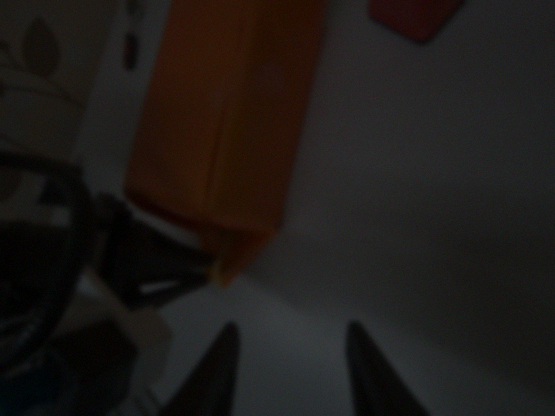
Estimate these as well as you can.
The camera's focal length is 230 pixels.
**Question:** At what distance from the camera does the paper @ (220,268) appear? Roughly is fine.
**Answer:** 23 centimeters

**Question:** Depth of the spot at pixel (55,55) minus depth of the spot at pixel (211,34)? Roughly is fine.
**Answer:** 40 centimeters

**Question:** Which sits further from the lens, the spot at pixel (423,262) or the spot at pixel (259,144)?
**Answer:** the spot at pixel (259,144)

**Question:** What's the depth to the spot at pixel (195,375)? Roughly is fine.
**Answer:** 7 centimeters

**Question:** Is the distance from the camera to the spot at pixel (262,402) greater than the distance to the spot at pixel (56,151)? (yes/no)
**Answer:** no

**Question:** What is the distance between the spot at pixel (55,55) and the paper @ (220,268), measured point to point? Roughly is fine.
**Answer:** 69 centimeters

